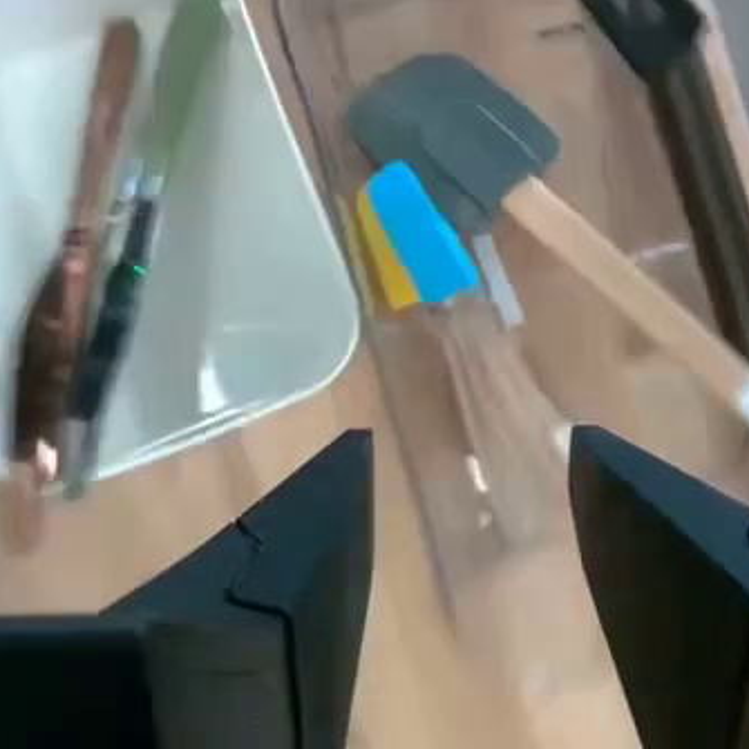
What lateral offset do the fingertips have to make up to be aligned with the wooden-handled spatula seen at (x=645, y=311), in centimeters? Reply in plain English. The horizontal offset in the image from the tool tip to the wooden-handled spatula seen at (x=645, y=311) is 7.0cm to the right.
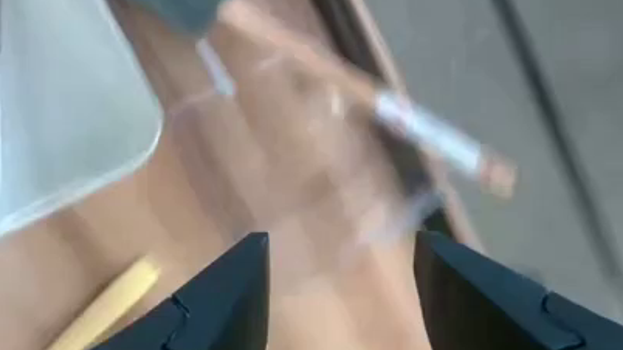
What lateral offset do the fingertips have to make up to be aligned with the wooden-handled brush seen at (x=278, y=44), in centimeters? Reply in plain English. The horizontal offset in the image from the tool tip to the wooden-handled brush seen at (x=278, y=44) is 2.9cm to the left.
